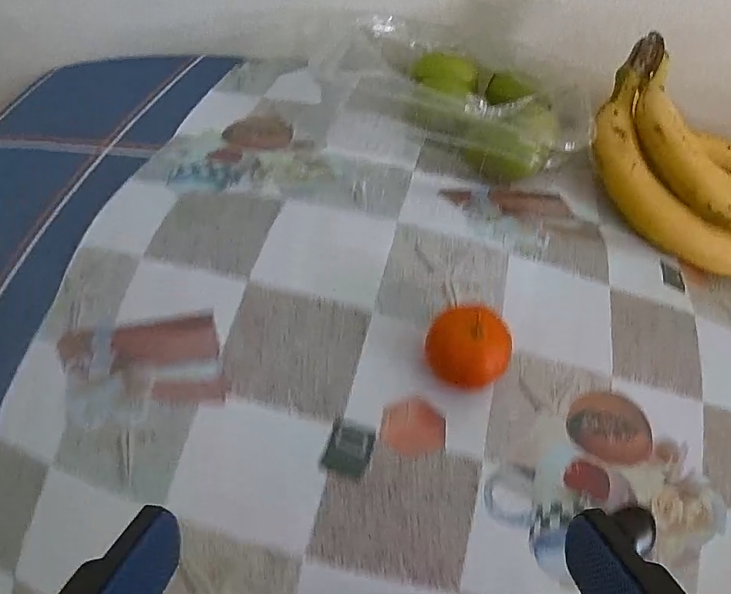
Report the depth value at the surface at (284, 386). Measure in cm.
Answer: 21 cm
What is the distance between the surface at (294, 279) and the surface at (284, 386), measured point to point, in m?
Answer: 0.06 m
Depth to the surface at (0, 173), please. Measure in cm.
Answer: 31 cm
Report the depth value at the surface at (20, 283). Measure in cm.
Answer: 24 cm
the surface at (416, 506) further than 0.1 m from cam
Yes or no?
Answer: yes
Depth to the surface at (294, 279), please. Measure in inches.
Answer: 10 in
